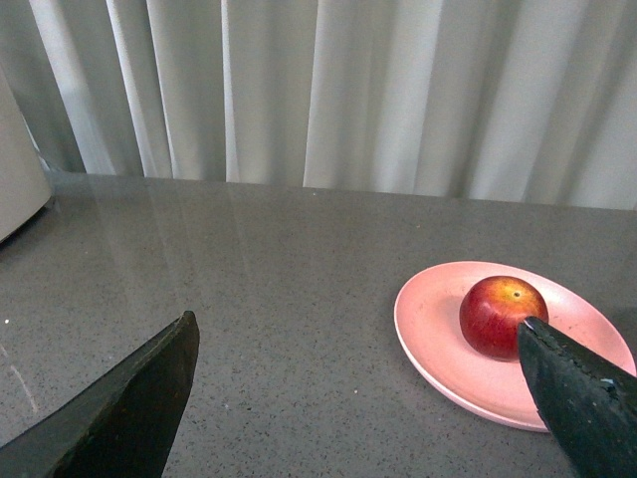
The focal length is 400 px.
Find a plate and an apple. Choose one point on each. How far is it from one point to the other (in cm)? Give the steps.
Plate: pixel (454, 377), depth: about 37.6 cm
Apple: pixel (501, 301), depth: about 36.6 cm
Gap across the image: about 8.4 cm
Depth gap = 37.6 - 36.6 = 1.0 cm
Straight-line distance = sqrt(gap across the image^2 + depth gap^2) = sqrt(8.4^2 + 1.0^2) = 8.5 cm
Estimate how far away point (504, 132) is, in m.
0.654
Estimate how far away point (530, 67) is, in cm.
59.4
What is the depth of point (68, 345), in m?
0.419
